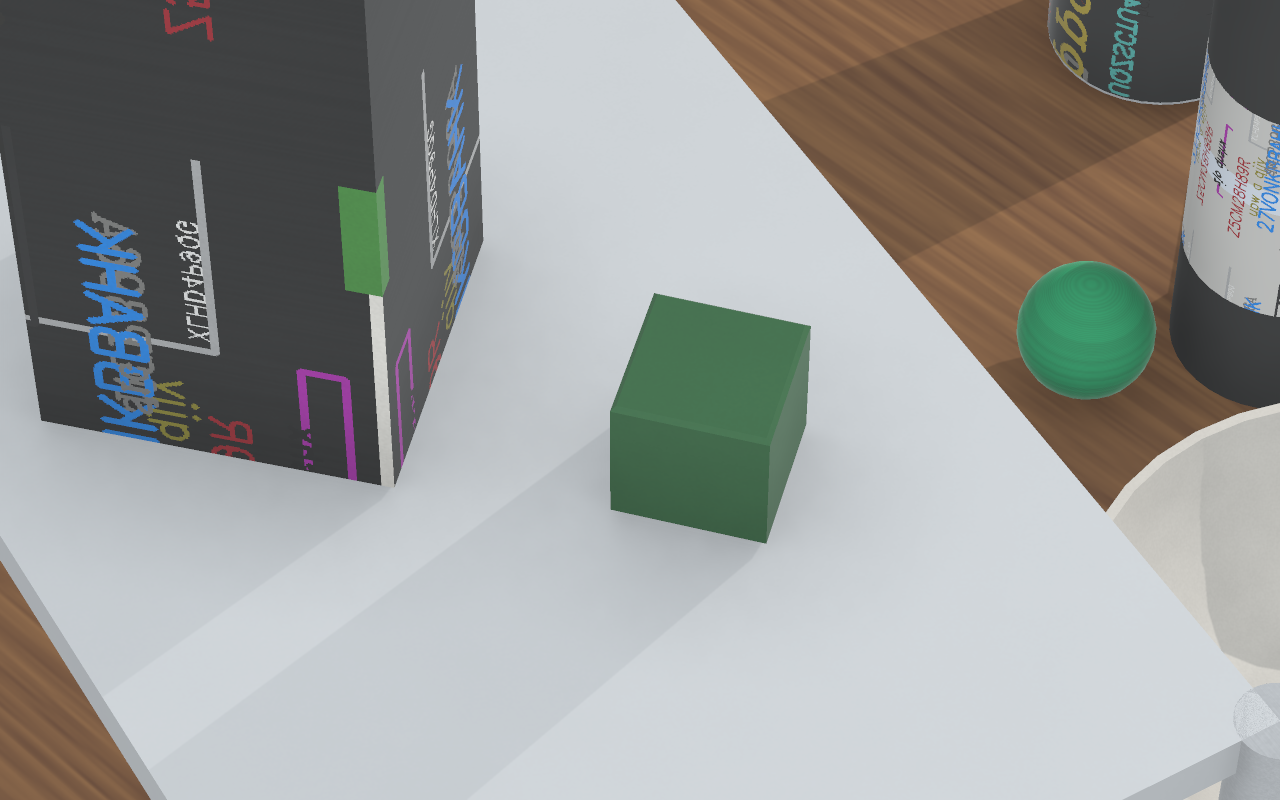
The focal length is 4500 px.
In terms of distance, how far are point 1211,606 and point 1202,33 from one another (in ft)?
0.663

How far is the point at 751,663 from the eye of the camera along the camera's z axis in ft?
2.920

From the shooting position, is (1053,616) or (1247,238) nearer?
(1053,616)

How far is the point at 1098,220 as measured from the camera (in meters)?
1.346

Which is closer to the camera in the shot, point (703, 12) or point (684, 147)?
point (684, 147)

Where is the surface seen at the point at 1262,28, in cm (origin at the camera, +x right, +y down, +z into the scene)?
(16.5, -9.9, 119.5)

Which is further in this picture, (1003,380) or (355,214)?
(1003,380)

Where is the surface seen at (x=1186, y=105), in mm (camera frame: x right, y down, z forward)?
(167, -90, 1377)

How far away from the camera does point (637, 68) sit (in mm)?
997

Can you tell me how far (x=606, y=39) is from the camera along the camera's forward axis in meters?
1.003

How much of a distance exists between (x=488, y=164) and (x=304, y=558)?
11.5 cm

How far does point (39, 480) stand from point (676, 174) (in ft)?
0.513

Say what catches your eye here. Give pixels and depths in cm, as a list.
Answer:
- ball (1086,330): 127.1 cm

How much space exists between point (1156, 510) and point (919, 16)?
0.238m

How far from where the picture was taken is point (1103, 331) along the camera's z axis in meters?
1.271

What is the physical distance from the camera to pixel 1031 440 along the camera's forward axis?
0.928 m

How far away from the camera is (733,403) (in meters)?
0.891

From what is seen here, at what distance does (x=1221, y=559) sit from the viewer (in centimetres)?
123.9
